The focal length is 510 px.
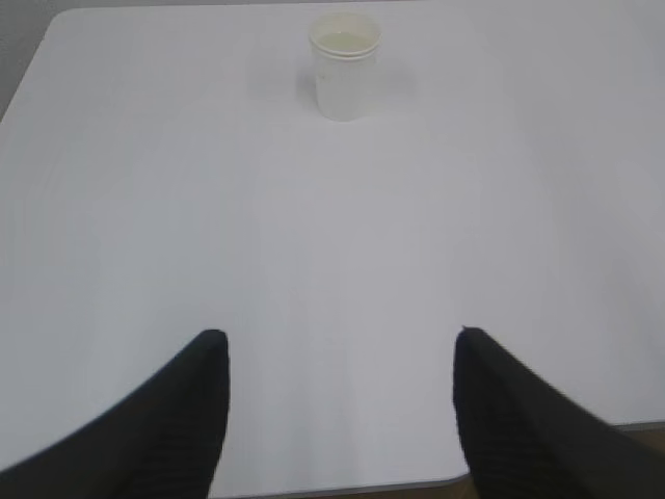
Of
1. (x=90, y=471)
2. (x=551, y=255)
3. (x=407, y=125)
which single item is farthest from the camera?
(x=407, y=125)

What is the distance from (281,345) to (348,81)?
0.26m

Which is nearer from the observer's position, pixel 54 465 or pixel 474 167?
pixel 54 465

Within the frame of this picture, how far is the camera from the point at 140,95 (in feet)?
1.82

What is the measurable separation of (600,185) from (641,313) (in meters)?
0.14

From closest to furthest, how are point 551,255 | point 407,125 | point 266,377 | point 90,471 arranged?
point 90,471, point 266,377, point 551,255, point 407,125

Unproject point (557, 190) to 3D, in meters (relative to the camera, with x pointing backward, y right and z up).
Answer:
(-0.472, 0.206, 0.038)

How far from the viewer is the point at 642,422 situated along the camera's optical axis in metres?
0.34

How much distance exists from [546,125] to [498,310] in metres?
0.24

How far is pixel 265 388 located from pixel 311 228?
145 mm

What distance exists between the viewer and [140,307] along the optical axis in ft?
1.29

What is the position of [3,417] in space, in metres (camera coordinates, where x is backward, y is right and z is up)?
(-0.341, -0.218, -0.122)

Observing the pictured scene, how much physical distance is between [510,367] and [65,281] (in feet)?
1.29

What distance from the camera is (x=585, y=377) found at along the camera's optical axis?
360mm

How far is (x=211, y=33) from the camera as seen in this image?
63.0cm

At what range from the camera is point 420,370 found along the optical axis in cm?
36.3

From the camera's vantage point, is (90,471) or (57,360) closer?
(90,471)

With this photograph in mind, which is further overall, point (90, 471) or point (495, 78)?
point (495, 78)

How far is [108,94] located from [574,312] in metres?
0.50

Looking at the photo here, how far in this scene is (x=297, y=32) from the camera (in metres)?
0.63

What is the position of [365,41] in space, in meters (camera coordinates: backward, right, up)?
(-0.505, 0.032, 0.188)

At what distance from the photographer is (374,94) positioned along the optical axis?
22.01 inches

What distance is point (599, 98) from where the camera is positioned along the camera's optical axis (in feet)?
1.83
